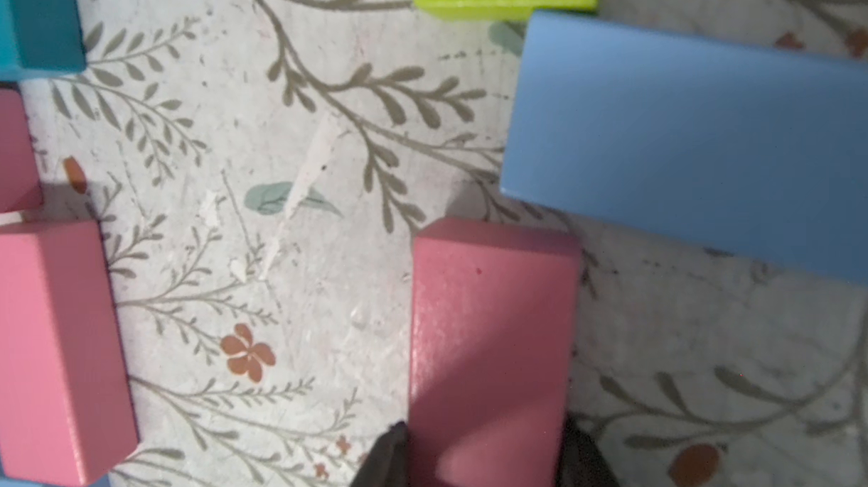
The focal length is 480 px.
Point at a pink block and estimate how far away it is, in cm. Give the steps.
Position in the image: (493, 281)
Opposite edges: (410, 391), (565, 407)
Span in pixels = sqrt((565 - 410)^2 + (407 - 391)^2) = 156 px
Actual span ≈ 2.7 cm
Distance = focal length * actual span / span in pixels = 480 * 2.7 / 156 = 8.3 cm
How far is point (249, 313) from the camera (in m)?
0.115
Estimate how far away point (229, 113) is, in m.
0.108
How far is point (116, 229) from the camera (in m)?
0.122
